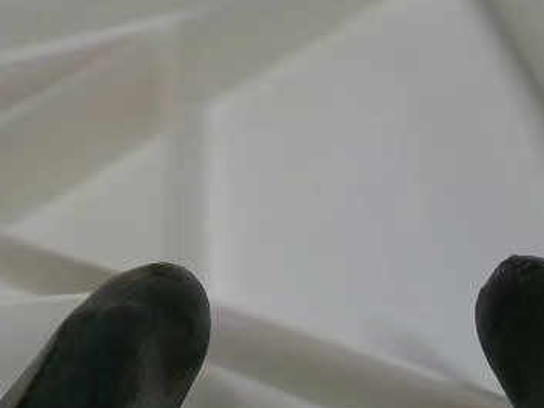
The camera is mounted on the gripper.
<question>Is the spot at column 366, row 26 nearer to the point the photo was taken from than the spot at column 533, row 111? Format: JSON</question>
<answer>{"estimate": false}</answer>
<question>Tell me the distance from the viewpoint to the spot at column 318, row 385. Use cm. Format: JSON</question>
<answer>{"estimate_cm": 12.2}</answer>
<question>the depth at the spot at column 248, row 105 (cm)? Format: JSON</question>
<answer>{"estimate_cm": 18.8}</answer>
